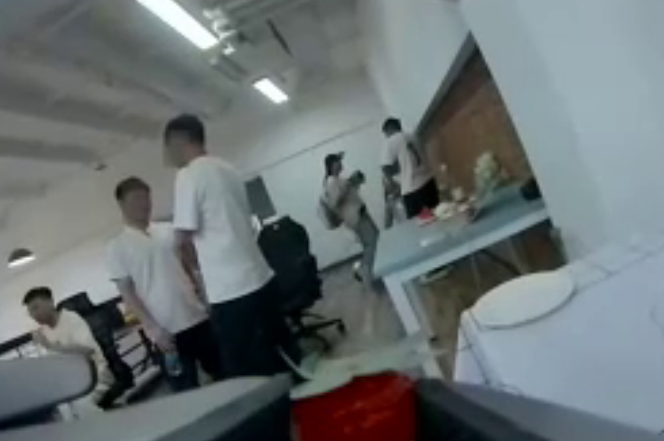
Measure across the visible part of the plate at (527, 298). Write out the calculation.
True span ≈ 15.6 cm
Opposite edges: (472, 314), (574, 285)
Apparent span = √((574 - 472)² + (314 - 285)²) = 106 px
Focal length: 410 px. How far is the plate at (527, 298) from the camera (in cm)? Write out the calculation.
Distance = focal length · true span / apparent span = 410 · 15.6 / 106 = 60.3 cm
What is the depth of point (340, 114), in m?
5.42
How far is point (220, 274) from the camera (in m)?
1.72
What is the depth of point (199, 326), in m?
2.06
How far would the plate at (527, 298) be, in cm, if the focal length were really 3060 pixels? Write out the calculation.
Distance = focal length · true span / apparent span = 3060 · 15.6 / 106 = 450.3 cm
